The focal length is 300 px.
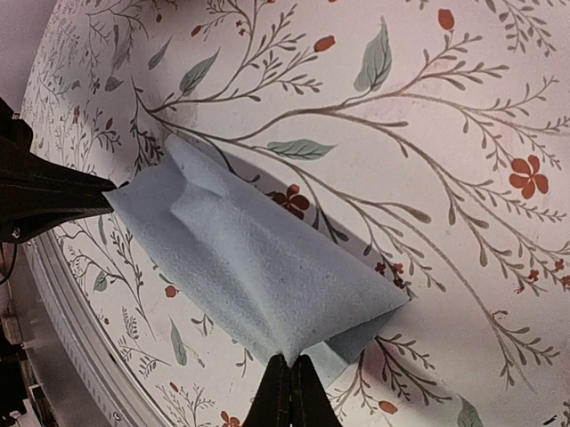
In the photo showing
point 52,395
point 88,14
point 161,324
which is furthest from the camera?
point 52,395

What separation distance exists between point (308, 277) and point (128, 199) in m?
0.085

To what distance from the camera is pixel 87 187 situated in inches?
4.41

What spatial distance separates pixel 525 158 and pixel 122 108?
22.7 cm

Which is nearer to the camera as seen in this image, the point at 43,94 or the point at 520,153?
the point at 520,153

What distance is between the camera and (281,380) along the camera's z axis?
76mm

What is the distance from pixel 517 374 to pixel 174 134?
0.188 m

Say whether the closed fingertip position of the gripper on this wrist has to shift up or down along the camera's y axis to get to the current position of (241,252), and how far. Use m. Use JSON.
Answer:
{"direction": "up", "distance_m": 0.039}

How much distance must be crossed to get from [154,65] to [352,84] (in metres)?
0.132

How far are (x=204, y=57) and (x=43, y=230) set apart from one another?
0.126 meters

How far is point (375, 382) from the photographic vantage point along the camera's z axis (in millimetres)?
103

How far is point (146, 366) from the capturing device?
181 millimetres

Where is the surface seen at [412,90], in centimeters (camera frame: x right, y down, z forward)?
(4.4, -4.2, 9.4)

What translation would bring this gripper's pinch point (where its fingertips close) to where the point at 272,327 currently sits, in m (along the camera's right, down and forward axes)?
(-0.006, -0.015, 0.000)

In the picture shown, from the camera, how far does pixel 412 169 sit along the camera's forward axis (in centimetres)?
9.5

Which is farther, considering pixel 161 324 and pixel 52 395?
pixel 52 395

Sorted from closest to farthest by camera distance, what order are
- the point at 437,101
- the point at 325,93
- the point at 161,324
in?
the point at 437,101 < the point at 325,93 < the point at 161,324

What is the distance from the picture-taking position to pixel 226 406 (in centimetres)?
14.3

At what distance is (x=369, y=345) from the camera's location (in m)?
0.104

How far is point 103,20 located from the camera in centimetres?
21.3

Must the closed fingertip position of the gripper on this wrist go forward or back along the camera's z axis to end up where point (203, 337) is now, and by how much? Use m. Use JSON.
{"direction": "forward", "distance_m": 0.054}

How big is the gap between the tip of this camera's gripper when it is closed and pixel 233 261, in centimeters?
4.1

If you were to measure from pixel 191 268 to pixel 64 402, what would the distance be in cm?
49.9

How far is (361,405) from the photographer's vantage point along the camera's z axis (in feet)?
0.347

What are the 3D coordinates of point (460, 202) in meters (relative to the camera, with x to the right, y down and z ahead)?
(0.057, -0.003, 0.088)

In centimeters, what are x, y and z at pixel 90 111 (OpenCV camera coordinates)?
(-16.7, -8.5, 21.3)

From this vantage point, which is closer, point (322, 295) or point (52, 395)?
point (322, 295)
